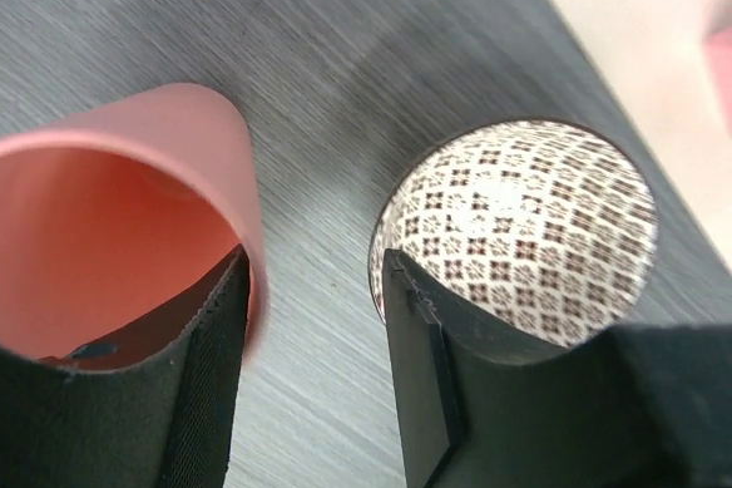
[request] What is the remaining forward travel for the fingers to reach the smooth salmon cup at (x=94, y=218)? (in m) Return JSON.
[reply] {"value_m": 0.034}
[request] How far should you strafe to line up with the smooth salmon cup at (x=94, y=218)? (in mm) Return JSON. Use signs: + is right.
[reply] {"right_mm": -88}
